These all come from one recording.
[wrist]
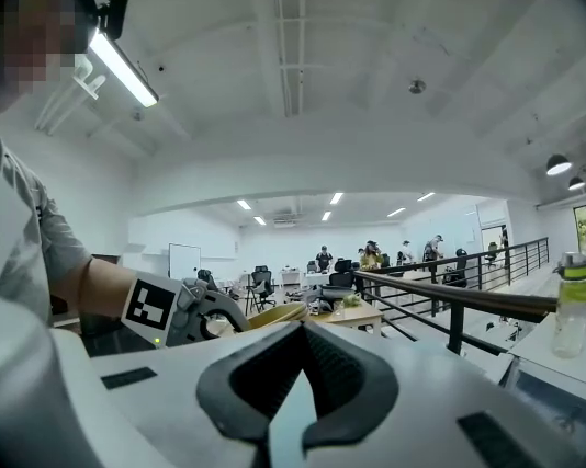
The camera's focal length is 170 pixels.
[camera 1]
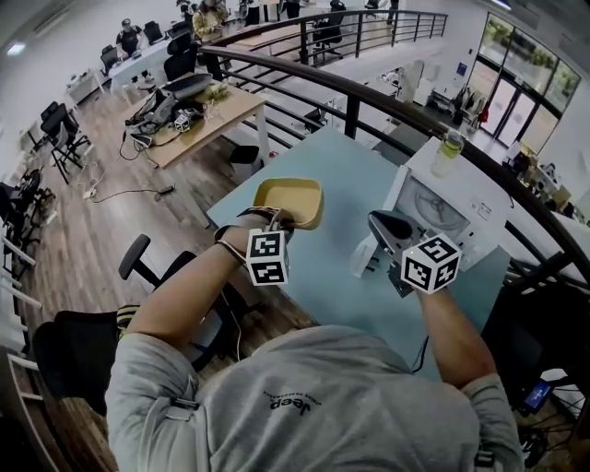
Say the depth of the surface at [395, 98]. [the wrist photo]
1.88 metres

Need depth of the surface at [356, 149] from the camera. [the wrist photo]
2.13 metres

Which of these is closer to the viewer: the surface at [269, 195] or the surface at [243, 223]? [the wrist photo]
The surface at [269, 195]

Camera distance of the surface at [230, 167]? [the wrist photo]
2.25 metres

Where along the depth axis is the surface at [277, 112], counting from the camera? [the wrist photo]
2.17 metres

